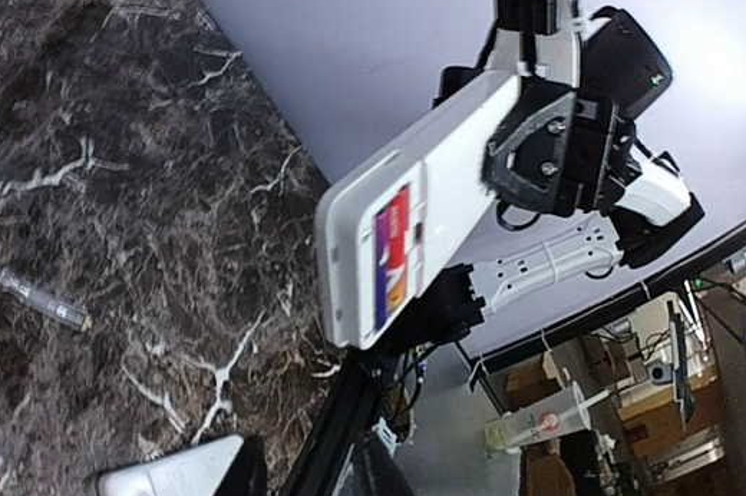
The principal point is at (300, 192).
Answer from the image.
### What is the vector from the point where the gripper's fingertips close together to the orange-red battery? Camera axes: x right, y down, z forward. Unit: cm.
2.6, -3.1, 5.0

